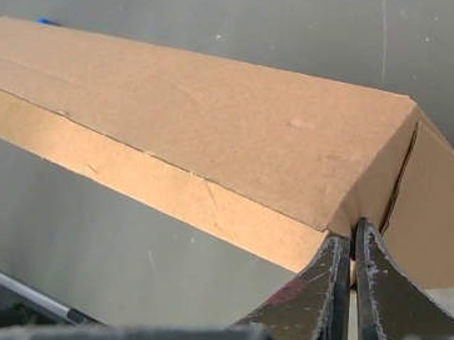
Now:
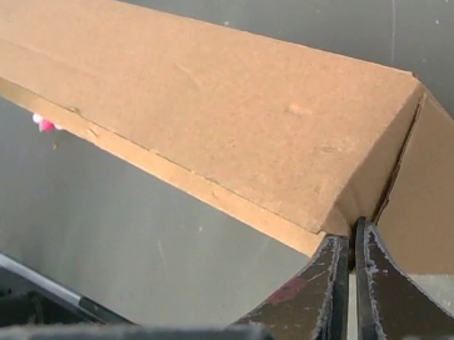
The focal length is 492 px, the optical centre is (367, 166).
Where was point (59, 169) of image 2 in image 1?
[46, 180]
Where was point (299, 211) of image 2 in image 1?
moved
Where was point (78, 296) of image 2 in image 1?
[66, 308]
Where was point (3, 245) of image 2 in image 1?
out of view
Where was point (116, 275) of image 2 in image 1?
[106, 287]
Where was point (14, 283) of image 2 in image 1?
out of view
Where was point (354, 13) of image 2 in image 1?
[346, 29]
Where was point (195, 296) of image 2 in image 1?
[187, 308]
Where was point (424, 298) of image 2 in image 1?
on the gripper
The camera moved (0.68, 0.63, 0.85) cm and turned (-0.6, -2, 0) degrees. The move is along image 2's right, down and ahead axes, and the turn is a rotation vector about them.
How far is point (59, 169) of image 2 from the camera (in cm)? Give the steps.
Match in image 1: (46, 180)
Lens distortion: small
With the camera's turn undone = (46, 180) rotated by (0.6, 2, 0) degrees = (70, 175)
Shift in x = 70 - 59 = 11 px
Pixels from centre = 70 - 367 = -297 px
Depth = (focal length · move right - pixels from centre · move ahead) / shift = (492 · 0.68 - (-297) · 0.85) / 11 = (334.56 - (-252.45)) / 11 = 587.01 / 11 = 53.4 cm
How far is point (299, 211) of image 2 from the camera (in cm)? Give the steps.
Match in image 1: it moved, so can't triangulate
Depth by eye ≈ 13.6 cm
